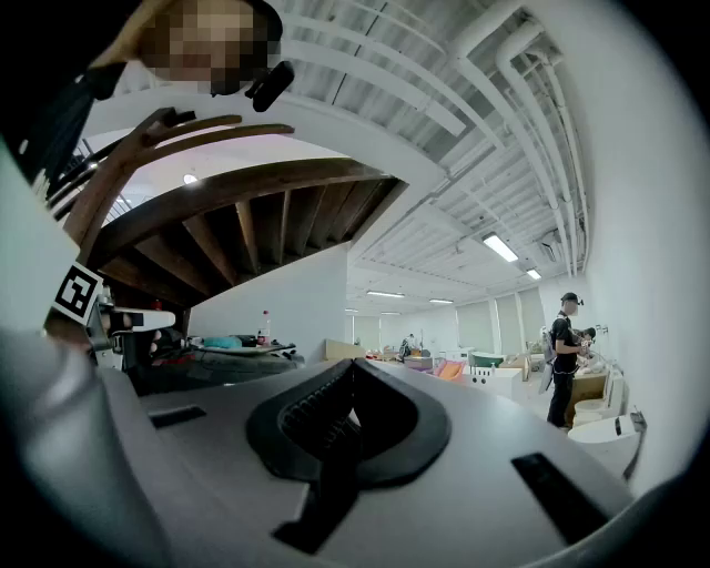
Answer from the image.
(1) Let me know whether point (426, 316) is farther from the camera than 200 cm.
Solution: yes
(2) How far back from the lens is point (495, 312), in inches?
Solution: 169.1
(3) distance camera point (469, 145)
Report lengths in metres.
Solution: 0.867
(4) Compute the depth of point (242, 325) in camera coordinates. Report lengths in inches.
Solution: 59.5
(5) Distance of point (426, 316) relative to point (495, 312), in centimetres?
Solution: 238.0
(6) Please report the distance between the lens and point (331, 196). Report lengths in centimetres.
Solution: 125.9
